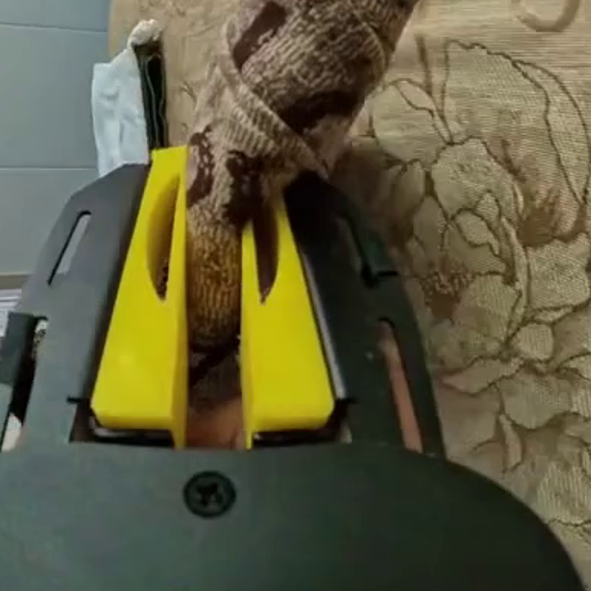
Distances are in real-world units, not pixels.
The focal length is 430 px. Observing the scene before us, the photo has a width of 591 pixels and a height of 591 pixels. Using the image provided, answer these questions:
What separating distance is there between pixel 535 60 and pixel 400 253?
161mm

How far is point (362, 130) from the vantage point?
317mm

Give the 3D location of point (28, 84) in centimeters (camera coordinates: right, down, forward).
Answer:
(-98.7, -73.6, 124.4)

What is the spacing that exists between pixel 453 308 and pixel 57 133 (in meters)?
1.601

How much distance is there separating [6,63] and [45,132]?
1.005ft

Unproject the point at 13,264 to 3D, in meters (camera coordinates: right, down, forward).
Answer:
(-1.088, -0.070, 1.446)

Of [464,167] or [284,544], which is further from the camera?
[464,167]

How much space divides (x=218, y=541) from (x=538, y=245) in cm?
24.6

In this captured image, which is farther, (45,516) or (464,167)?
(464,167)

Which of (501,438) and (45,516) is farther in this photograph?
(501,438)

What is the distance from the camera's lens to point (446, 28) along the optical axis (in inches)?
9.70

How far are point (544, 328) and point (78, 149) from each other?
166.6 cm

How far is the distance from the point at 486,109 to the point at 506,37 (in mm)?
47

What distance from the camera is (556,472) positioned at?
9.52 inches

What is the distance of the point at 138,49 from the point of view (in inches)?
25.55

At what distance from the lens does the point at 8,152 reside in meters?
1.292

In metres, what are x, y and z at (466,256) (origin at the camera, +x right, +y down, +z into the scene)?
(0.112, -0.021, 0.276)

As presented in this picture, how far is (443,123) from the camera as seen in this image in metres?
0.268

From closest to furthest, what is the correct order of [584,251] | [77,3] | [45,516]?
[45,516] → [584,251] → [77,3]

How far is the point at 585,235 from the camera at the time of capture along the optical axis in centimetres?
21.2

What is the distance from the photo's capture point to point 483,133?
247 millimetres

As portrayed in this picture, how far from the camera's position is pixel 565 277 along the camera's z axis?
0.225 meters

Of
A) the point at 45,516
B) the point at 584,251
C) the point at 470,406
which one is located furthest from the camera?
the point at 470,406
